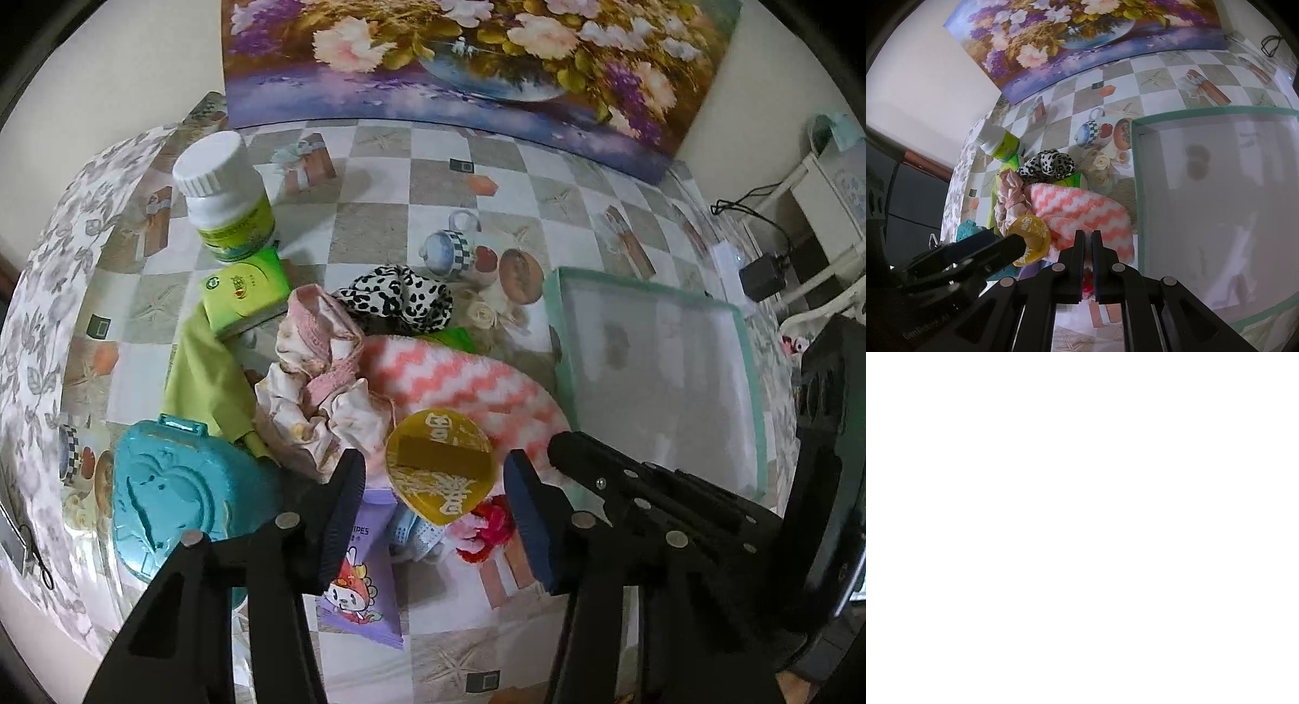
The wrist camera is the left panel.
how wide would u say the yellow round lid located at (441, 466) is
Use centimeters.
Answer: 5.0
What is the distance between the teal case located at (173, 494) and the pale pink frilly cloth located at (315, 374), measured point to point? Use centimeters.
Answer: 9.2
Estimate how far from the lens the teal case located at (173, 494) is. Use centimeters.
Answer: 10.1
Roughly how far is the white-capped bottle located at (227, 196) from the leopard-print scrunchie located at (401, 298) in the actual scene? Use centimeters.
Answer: 13.2
